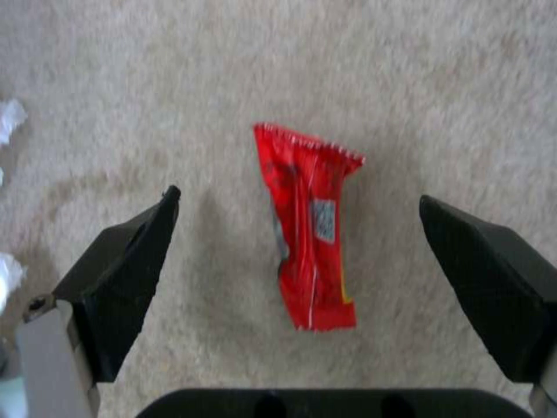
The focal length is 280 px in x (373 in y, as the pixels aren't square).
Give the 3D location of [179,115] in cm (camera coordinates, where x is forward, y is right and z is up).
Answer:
(15.8, -5.6, 3.9)

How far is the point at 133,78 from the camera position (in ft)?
0.527

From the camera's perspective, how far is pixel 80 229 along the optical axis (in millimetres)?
162

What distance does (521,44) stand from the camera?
0.140 meters

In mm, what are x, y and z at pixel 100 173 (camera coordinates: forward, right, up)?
(162, -104, 15)

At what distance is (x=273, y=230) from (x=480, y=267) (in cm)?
9.3

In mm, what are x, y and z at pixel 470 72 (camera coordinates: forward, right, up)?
(141, 96, 51)

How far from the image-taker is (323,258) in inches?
5.42

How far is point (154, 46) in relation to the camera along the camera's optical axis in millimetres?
160

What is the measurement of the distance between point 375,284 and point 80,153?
0.573 ft

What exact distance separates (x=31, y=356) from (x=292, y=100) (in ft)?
0.420

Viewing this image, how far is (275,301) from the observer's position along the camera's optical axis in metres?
0.153

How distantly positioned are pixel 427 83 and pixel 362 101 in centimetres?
3.3

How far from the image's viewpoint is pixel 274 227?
0.153 meters

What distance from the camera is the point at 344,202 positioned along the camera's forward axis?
147 millimetres

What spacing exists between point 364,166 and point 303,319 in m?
0.066

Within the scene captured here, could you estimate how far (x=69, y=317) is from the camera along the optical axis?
0.067 meters

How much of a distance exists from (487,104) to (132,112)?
0.190 m
